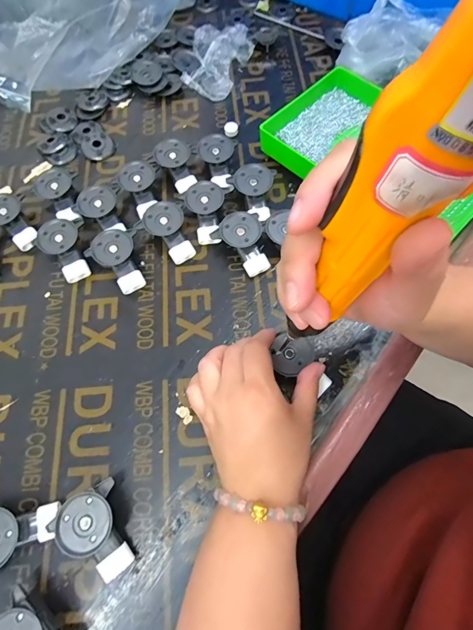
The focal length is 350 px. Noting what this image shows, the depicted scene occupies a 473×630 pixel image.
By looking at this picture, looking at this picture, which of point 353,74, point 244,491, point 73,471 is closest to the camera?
point 244,491

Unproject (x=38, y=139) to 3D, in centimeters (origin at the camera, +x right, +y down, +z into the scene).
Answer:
(-26.5, -23.5, 46.5)

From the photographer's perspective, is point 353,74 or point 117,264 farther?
point 353,74

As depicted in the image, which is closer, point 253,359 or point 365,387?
point 253,359

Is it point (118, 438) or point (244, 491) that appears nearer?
point (244, 491)

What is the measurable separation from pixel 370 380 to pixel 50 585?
31.6 cm

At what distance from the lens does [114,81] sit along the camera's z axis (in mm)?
486

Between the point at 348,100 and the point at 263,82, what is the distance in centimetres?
12.8

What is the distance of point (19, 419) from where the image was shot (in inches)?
12.82

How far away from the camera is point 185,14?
1.811ft

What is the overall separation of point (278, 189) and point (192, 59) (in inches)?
10.43

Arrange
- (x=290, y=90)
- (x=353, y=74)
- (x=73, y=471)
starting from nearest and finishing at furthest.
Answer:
(x=73, y=471)
(x=353, y=74)
(x=290, y=90)

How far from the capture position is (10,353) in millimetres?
351

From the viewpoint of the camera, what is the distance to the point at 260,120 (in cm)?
46.2

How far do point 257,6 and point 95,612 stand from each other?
788mm

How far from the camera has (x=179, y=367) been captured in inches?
13.37

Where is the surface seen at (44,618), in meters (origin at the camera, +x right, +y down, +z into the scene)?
(-0.139, 0.220, 0.251)

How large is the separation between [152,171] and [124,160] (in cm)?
7.7

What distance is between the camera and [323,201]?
0.151 m

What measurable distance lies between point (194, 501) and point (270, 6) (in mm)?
704

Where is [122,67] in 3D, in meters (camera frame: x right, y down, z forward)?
(-0.165, -0.359, 0.502)

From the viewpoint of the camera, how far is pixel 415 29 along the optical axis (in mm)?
452

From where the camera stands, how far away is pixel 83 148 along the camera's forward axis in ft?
1.463
